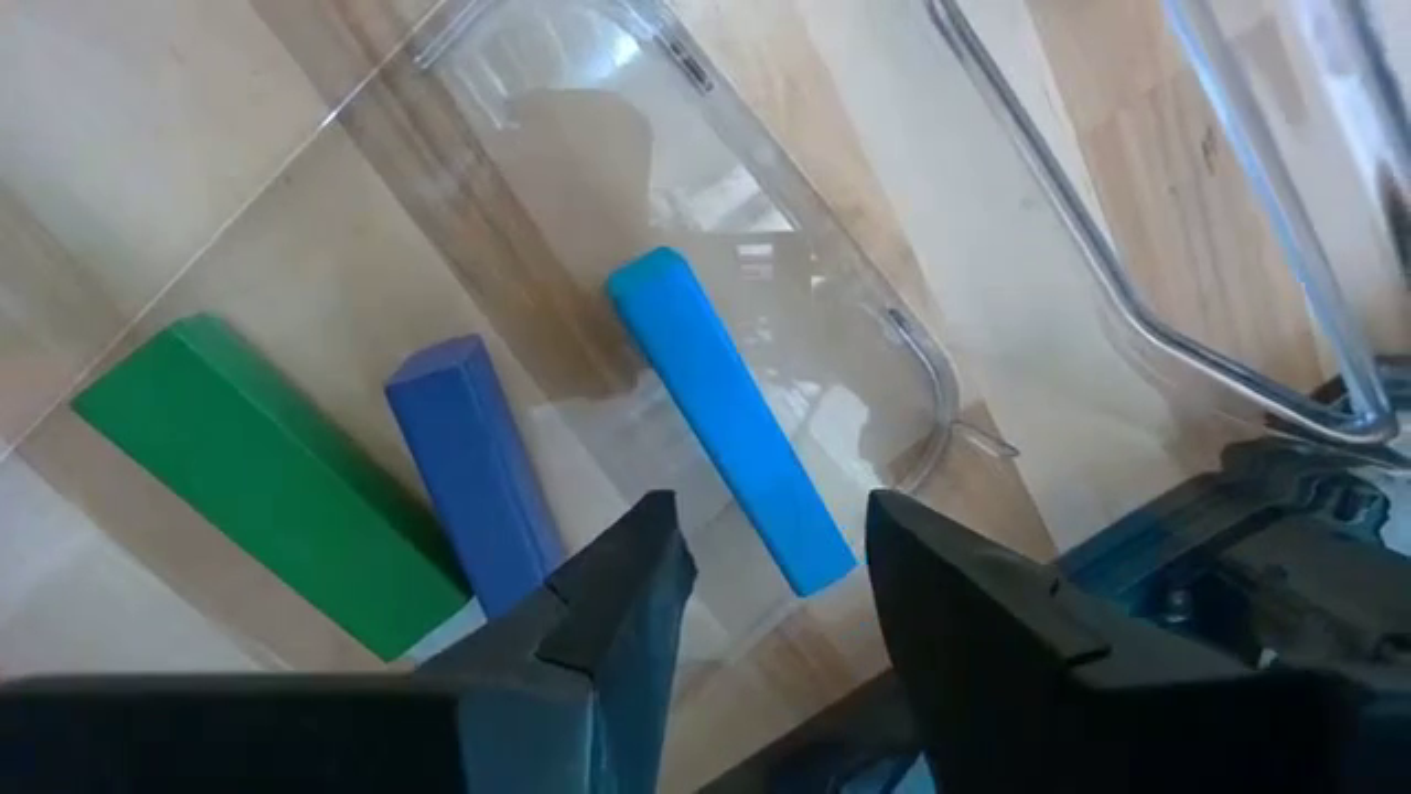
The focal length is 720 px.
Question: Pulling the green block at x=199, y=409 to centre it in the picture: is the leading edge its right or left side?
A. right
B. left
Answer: A.

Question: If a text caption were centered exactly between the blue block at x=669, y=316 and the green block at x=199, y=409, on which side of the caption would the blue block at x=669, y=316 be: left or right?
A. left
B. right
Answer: B.

